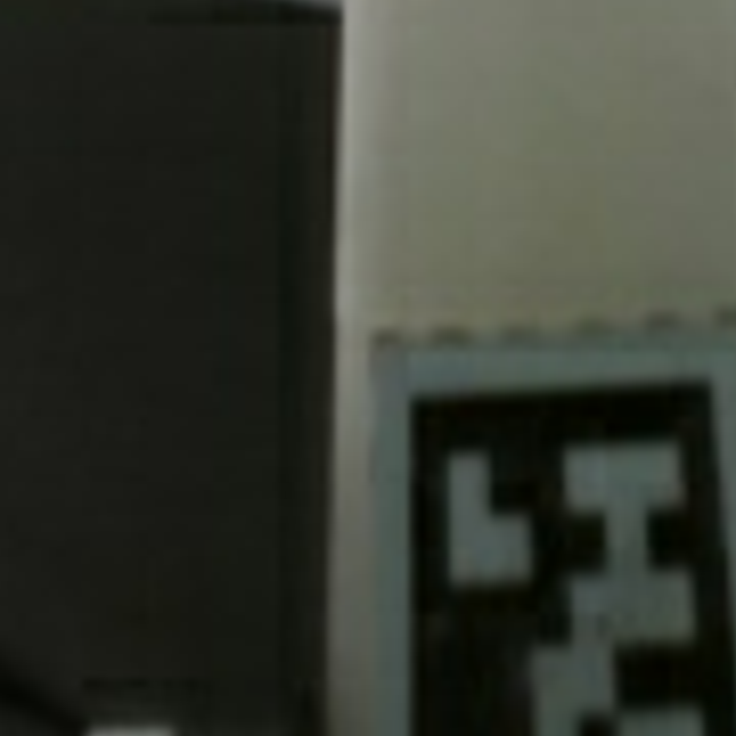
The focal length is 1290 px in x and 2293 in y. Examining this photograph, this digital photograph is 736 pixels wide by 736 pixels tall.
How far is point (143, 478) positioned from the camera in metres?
0.338

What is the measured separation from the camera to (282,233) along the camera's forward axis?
288 millimetres

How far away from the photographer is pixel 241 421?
32.3 centimetres

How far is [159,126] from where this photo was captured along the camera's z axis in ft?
0.900

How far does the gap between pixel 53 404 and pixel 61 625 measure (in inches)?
2.45

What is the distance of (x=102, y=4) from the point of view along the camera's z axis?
258 mm

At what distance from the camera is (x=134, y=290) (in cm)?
30.1

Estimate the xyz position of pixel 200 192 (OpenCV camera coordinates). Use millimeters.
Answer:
(-36, -22, 283)

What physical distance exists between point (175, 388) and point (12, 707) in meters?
0.111

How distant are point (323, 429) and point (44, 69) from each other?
0.292ft

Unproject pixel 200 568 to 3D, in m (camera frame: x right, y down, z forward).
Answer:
(-0.045, 0.030, 0.357)

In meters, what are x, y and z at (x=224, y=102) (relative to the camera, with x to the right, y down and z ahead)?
(-0.030, -0.031, 0.270)

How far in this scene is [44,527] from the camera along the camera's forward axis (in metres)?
0.350

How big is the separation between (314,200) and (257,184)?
0.012 m

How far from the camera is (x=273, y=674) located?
0.383 meters

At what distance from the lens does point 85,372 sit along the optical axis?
0.317 meters
